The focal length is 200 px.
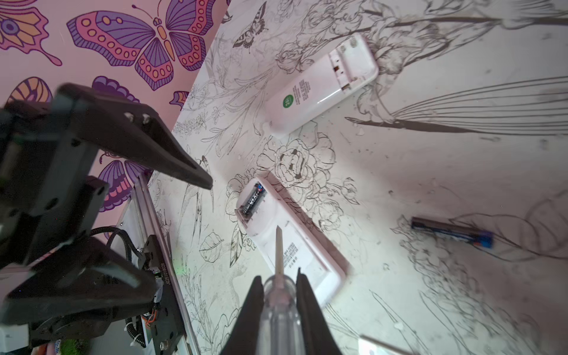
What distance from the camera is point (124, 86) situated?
1.455 feet

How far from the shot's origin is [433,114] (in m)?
0.159

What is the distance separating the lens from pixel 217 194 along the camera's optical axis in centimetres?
31.4

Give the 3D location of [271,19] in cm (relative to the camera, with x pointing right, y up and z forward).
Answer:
(-1.3, 23.3, 32.5)

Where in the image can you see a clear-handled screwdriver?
[280,310]

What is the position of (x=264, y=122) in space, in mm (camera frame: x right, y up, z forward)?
(-20, 67, 283)

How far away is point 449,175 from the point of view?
14.5 cm

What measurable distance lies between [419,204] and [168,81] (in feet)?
1.827

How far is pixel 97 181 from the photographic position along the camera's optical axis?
16.2 cm

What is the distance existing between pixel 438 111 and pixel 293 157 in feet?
0.456

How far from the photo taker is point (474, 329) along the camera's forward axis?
4.80 inches

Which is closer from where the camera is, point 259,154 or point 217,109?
point 259,154

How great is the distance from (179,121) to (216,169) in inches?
8.38

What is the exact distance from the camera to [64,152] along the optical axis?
0.110m

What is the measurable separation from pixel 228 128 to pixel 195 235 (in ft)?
0.568

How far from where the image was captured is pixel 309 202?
0.696 feet

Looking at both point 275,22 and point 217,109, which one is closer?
point 275,22
